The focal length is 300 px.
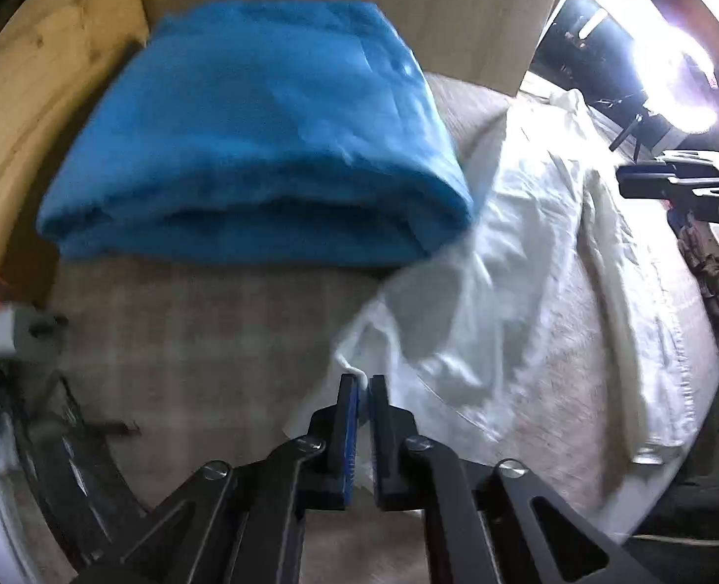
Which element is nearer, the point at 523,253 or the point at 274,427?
the point at 274,427

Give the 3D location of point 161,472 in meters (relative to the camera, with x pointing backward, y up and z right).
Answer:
(-0.128, -0.107, -0.120)

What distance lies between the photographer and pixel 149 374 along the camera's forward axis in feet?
0.498

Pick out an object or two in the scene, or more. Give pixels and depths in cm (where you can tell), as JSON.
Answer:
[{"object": "folded blue blanket", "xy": [261, 142]}, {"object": "plaid bed cover", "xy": [197, 354], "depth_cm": 16.5}, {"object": "bright lamp", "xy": [675, 83]}, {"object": "power strip", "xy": [4, 334]}, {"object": "white garment", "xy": [517, 265], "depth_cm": 20.1}, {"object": "wooden headboard", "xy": [49, 68]}]

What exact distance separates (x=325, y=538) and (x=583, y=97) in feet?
3.264

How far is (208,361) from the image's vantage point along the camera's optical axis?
16.5 centimetres

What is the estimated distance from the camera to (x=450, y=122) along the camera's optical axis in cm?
31.8

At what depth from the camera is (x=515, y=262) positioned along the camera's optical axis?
0.202 m

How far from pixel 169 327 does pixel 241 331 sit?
50 millimetres

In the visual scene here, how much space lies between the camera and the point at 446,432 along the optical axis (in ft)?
0.481

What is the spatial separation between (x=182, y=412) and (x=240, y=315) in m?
0.073

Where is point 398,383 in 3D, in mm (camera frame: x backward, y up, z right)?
(-152, -47, 20)

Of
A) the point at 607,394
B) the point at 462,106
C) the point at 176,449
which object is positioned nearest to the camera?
the point at 176,449

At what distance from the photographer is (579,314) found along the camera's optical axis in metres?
0.232

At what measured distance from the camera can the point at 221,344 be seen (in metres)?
0.171

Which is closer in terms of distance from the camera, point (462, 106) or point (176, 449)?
point (176, 449)

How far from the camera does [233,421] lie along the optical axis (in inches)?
6.04

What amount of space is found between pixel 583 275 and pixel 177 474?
14.89 inches
